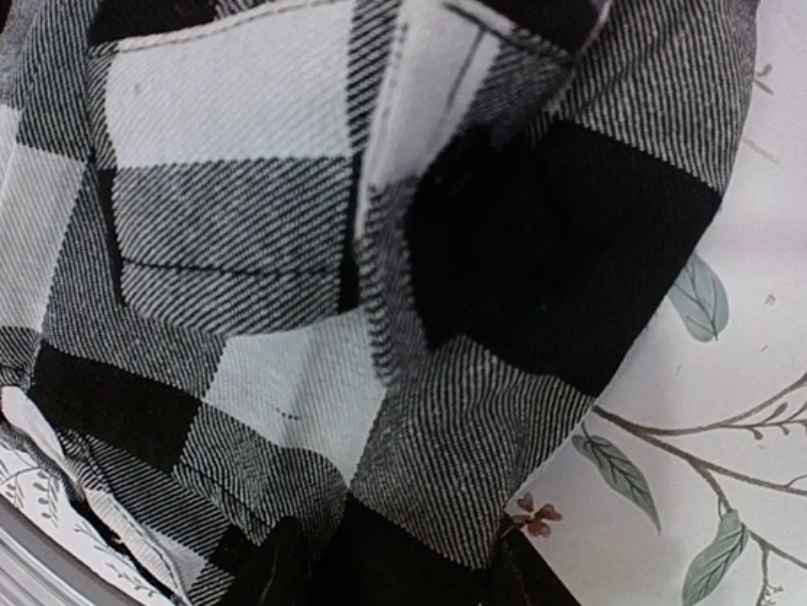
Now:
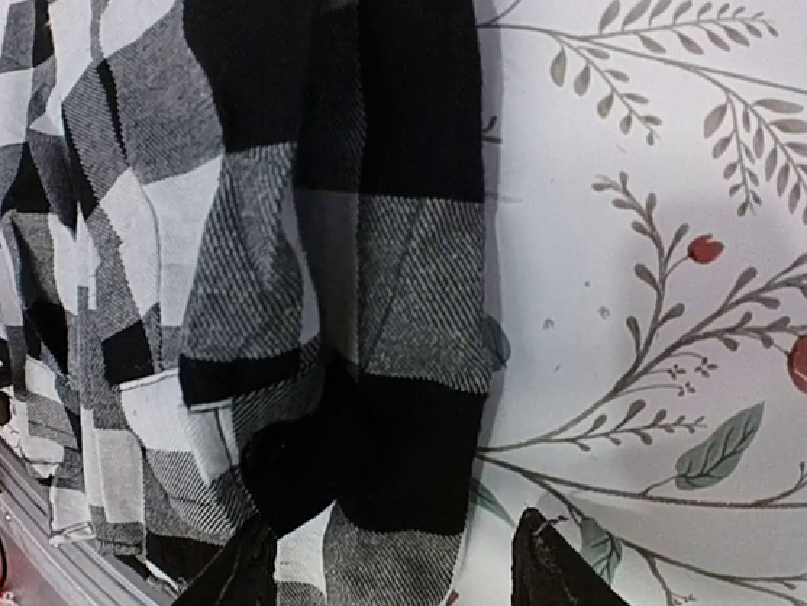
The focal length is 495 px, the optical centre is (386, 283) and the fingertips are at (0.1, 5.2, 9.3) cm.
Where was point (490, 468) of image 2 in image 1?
[658, 453]
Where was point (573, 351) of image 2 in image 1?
[781, 334]
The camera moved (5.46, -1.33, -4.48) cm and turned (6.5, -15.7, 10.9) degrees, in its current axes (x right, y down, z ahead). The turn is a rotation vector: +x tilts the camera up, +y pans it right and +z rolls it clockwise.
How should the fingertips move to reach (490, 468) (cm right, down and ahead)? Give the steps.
Same point in image 1: (658, 453)
Lens distortion: too large to triangulate
Depth by eye ~ 10.5 cm
Right of the camera ~ 2.3 cm
Down from the camera ~ 4.2 cm
From the fingertips = (right, down, depth) - fingertips = (2.3, 4.2, 10.5) - (0.1, 5.2, 9.3) = (2.2, -1.0, 1.2) cm
Between the fingers? maybe
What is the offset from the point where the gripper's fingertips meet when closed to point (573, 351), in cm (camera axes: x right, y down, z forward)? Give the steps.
Same point in image 1: (781, 334)
Lens distortion: too large to triangulate
Depth by eye ~ 9.3 cm
Right of the camera ~ 3.7 cm
Down from the camera ~ 1.4 cm
From the fingertips = (right, down, depth) - fingertips = (3.7, 1.4, 9.3) - (0.1, 5.2, 9.3) = (3.6, -3.8, 0.0) cm
Between the fingers? no
